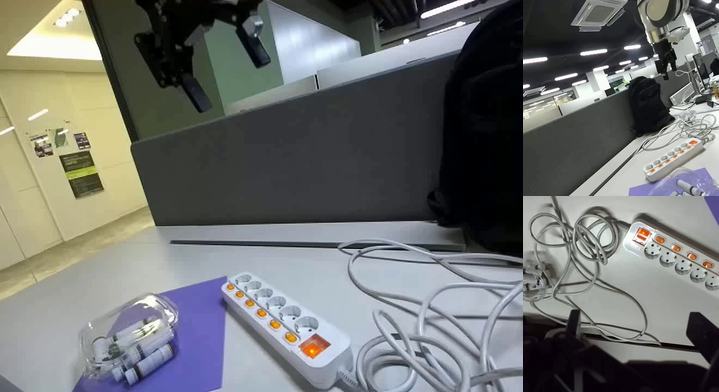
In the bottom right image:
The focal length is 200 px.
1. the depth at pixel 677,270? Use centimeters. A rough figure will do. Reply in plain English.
In this image, the depth of pixel 677,270 is roughly 52 cm.
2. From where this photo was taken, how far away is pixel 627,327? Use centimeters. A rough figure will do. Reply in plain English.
Measured from the camera, pixel 627,327 is 68 cm away.
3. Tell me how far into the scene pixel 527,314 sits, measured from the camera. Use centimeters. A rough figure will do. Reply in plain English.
Seen from the camera, pixel 527,314 lies at a depth of 72 cm.
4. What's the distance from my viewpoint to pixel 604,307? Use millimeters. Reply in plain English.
The camera sees pixel 604,307 at a depth of 651 mm.
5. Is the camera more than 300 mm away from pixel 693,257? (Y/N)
Y
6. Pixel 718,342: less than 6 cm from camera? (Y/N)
N
